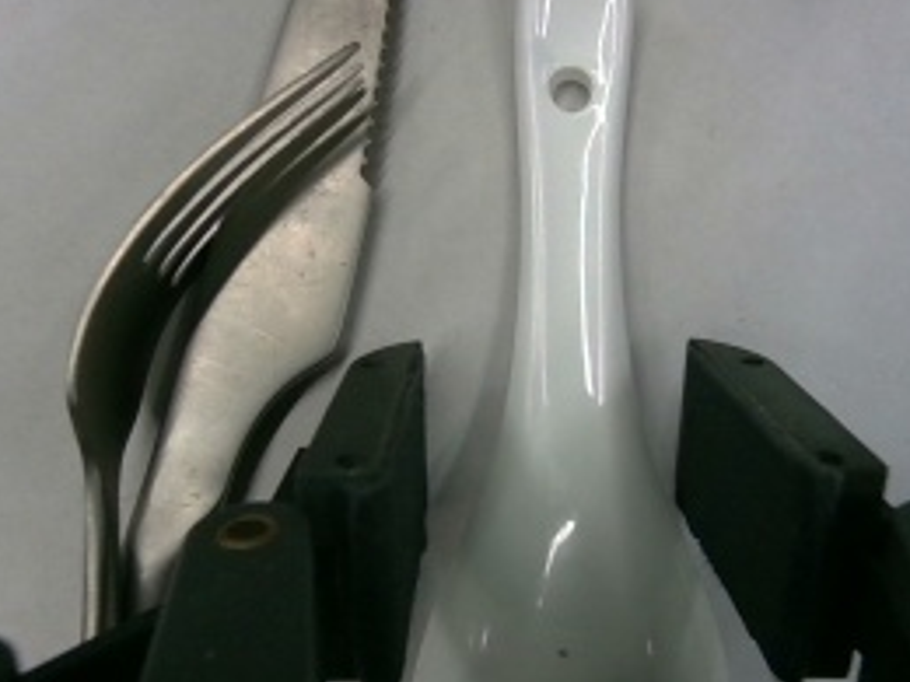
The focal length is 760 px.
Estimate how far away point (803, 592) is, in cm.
7.0
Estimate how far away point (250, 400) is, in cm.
10.8
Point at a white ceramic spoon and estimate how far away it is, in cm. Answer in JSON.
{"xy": [568, 676], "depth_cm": 8.8}
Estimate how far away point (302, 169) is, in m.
0.111
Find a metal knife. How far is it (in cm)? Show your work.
Pixel: (264, 341)
Edge pixels: (210, 255), (348, 294)
Span in the image = √((348 − 210)² + (294 − 255)²) = 143 px
Physical span ≈ 2.0 cm
Depth = focal length × physical span / span in the image = 760 × 2.0 / 143 = 10.6 cm
